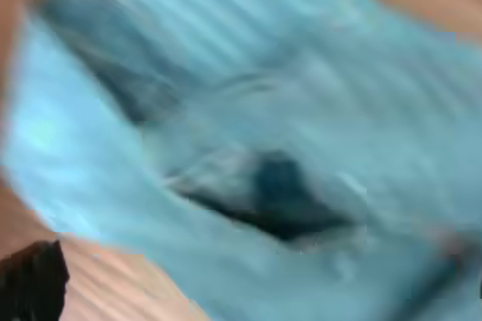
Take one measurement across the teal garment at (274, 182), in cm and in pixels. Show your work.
Real size ≈ 30.2 cm
Opposite edges: (195, 299), (392, 10)
Size in pixels = √((392 − 195)² + (299 − 10)²) = 350 px
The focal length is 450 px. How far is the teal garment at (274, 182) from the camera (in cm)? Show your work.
Depth = focal length × real size ÷ size in pixels = 450 × 30.2 ÷ 350 = 38.8 cm
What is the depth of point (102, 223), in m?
0.406
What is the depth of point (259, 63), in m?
0.403
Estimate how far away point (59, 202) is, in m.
0.415
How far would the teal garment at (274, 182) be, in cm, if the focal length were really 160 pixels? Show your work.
Depth = focal length × real size ÷ size in pixels = 160 × 30.2 ÷ 350 = 13.8 cm
